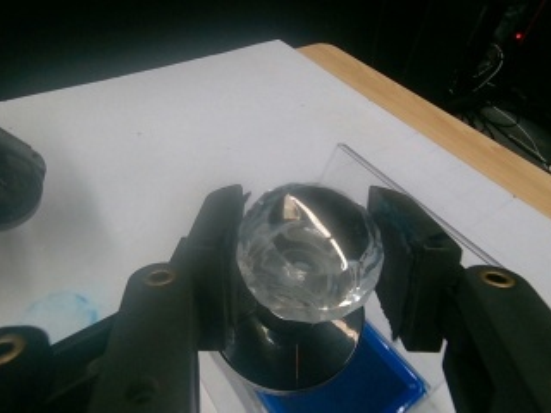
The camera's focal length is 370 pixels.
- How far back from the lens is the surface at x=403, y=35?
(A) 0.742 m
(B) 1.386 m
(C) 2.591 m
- (B)
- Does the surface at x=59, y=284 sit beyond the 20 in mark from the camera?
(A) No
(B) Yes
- (A)
